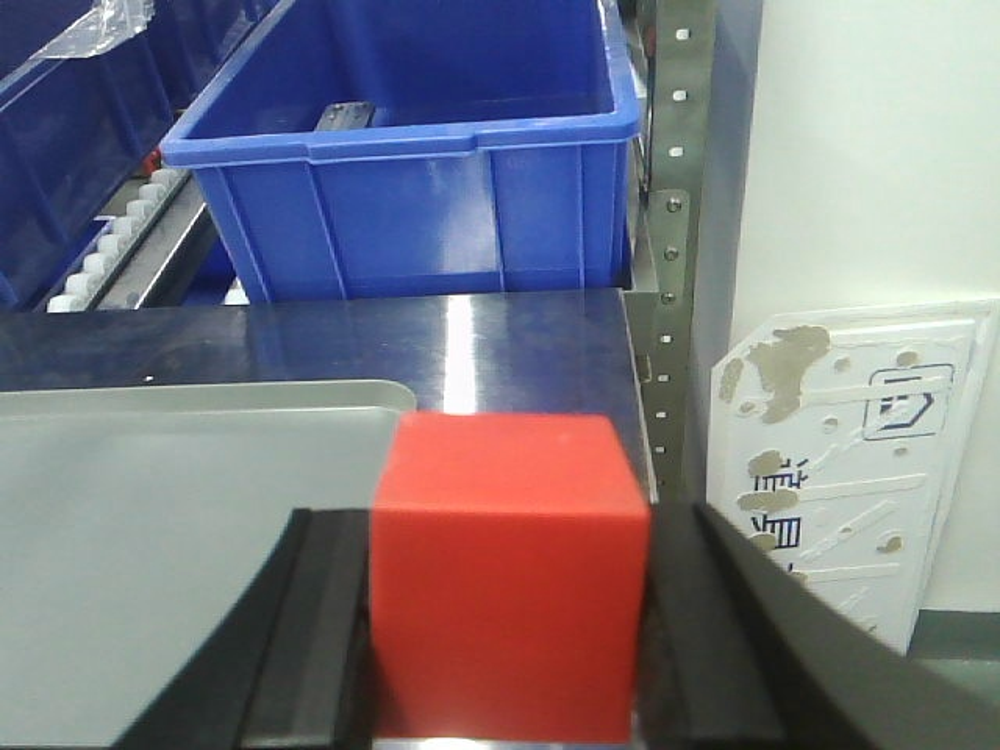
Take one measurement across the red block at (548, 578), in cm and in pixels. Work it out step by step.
Real size ≈ 3.2 cm
Opposite edges: (371, 575), (644, 580)
Size in pixels = √((644 − 371)² + (580 − 575)²) = 273 px
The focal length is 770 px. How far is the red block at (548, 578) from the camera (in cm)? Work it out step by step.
Distance from the camera = focal length × real size / size in pixels = 770 × 3.2 / 273 = 9.0 cm
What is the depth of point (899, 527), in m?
0.930
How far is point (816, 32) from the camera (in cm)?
69.4
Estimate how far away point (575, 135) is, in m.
0.530
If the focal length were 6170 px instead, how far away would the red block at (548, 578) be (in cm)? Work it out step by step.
Distance from the camera = focal length × real size / size in pixels = 6170 × 3.2 / 273 = 72.3 cm
